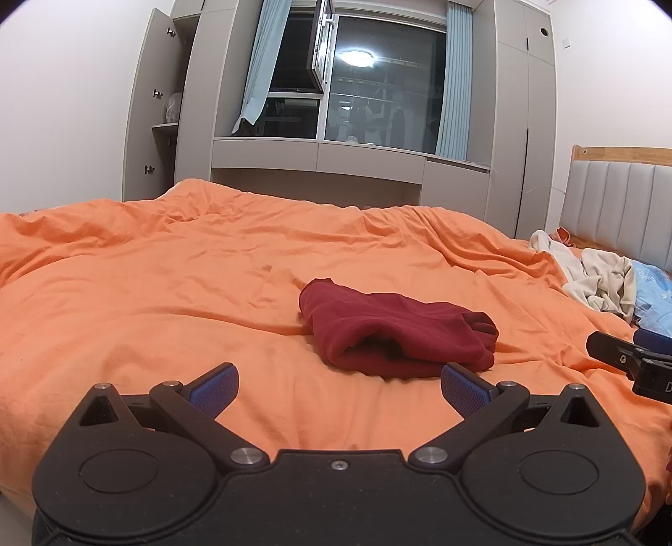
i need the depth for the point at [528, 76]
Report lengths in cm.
158.7 cm
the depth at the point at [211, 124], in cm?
172.3 cm
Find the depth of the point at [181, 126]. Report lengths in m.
1.710 m
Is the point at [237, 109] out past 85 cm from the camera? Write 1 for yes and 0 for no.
1
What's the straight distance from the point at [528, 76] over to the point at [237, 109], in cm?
219.3 cm
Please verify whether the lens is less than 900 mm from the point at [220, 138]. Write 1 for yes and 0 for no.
0
